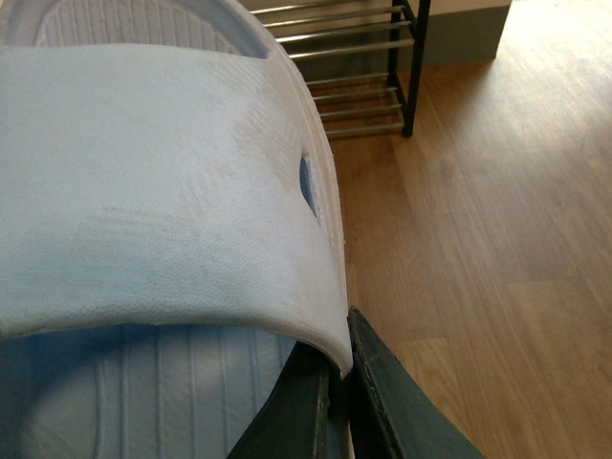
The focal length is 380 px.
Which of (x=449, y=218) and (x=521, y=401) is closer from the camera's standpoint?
(x=521, y=401)

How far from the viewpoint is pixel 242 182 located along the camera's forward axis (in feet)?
0.230

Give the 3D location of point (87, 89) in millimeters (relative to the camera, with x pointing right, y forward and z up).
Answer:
(-45, 77, 30)

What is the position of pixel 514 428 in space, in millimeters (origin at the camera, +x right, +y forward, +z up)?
(249, 450, -233)

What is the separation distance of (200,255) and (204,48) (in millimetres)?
83

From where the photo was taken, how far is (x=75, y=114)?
73 millimetres

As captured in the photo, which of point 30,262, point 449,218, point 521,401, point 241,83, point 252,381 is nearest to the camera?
point 30,262

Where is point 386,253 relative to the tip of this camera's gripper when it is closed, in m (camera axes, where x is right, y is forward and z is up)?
(0.119, 0.502, -0.009)

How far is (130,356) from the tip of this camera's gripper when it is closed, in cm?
6.3

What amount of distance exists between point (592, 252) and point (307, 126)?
0.642 m

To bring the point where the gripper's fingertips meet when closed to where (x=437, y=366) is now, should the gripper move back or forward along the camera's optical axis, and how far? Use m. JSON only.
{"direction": "forward", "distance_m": 0.397}

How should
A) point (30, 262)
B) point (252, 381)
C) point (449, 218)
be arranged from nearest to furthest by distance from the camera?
point (30, 262) → point (252, 381) → point (449, 218)

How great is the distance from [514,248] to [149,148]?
2.069ft

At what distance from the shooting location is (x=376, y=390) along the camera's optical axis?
0.224ft

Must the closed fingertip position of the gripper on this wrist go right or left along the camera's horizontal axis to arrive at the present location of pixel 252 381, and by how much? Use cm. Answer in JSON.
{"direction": "left", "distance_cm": 2.3}

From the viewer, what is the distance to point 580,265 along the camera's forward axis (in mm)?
564

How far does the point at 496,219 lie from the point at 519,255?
0.072m

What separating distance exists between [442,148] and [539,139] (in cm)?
18.6

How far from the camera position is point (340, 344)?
0.075 metres

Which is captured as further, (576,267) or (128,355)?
(576,267)

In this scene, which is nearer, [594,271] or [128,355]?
[128,355]

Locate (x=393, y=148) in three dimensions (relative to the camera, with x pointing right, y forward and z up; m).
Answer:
(0.168, 0.736, 0.165)

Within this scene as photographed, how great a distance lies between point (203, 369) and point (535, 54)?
42.21 inches

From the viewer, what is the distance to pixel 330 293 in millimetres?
79

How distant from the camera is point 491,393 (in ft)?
1.557

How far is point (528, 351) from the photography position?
500 mm

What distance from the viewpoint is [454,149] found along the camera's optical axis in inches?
28.33
